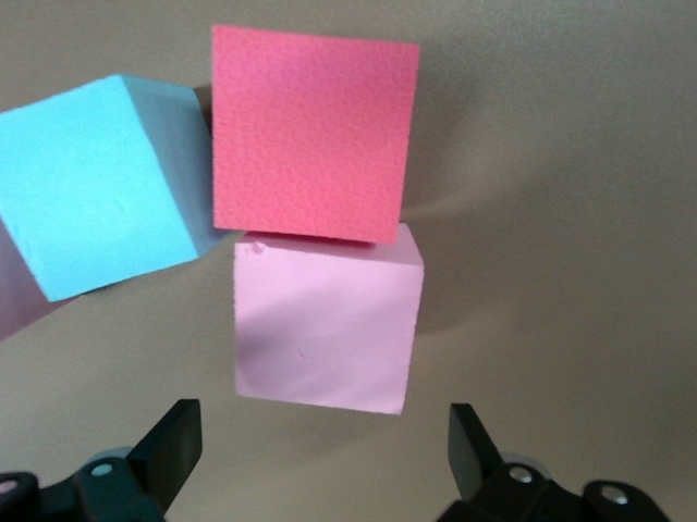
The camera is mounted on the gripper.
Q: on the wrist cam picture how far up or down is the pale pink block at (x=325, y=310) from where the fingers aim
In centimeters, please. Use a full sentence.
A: Measured in the wrist cam image, the pale pink block at (x=325, y=310)'s vertical distance from the end effector's aim line is 4.8 centimetres up.
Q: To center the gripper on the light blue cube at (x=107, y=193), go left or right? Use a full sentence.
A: Relative to the end effector, the light blue cube at (x=107, y=193) falls on the left.
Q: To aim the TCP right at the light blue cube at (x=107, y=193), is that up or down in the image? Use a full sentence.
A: The gripper, to aim squarely at the light blue cube at (x=107, y=193), must move in the image up.
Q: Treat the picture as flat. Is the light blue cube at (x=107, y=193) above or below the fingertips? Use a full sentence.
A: In the picture, the light blue cube at (x=107, y=193) is above the fingertips.
